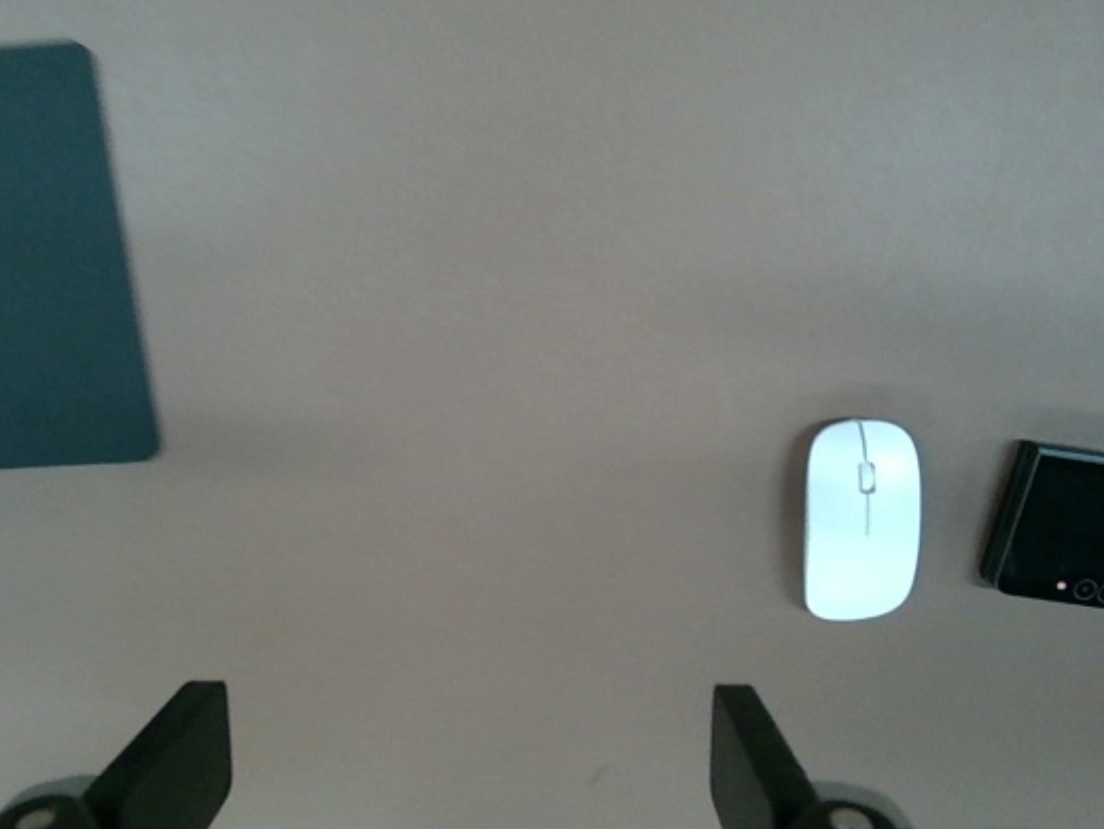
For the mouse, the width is 0.059 m.
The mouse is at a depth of 0.414 m.
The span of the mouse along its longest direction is 0.107 m.
